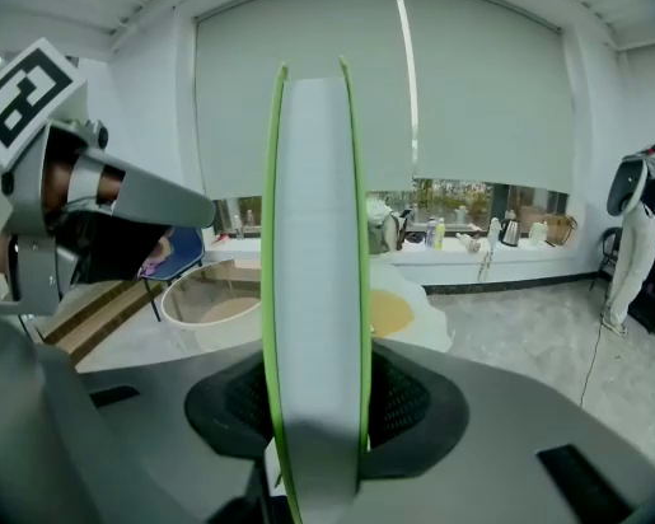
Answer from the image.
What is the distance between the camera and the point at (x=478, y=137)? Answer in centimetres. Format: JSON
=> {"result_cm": 103.0}
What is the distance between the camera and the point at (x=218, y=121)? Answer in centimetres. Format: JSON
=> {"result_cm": 119.4}
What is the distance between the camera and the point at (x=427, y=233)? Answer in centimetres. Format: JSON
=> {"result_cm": 129.4}
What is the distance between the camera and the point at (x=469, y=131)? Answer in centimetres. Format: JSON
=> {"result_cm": 102.3}
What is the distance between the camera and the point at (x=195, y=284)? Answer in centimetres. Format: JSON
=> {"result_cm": 110.8}
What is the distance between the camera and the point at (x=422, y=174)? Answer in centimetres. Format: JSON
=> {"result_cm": 122.9}
